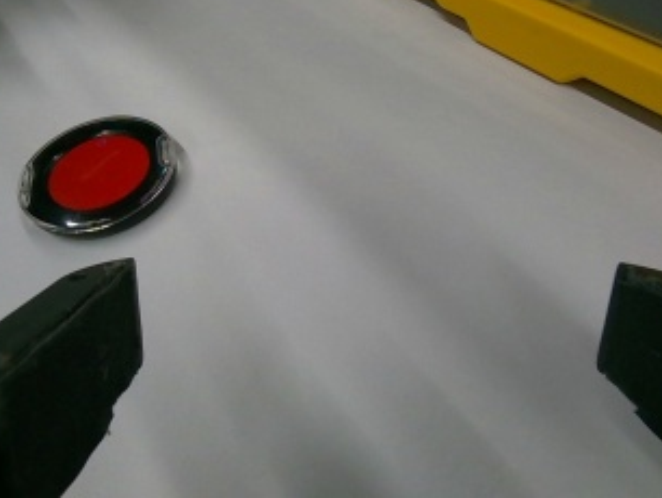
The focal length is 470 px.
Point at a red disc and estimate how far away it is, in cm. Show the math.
Location: (100, 169)
Edges: (51, 196), (146, 149)
Apparent size = sqrt((146 - 51)^2 + (196 - 149)^2) = 106 px
Physical size: about 4.0 cm
Distance from the camera = focal length * physical size / apparent size = 470 * 4.0 / 106 = 17.7 cm
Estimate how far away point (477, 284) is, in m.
0.153
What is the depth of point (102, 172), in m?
0.184
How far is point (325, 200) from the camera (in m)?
0.178
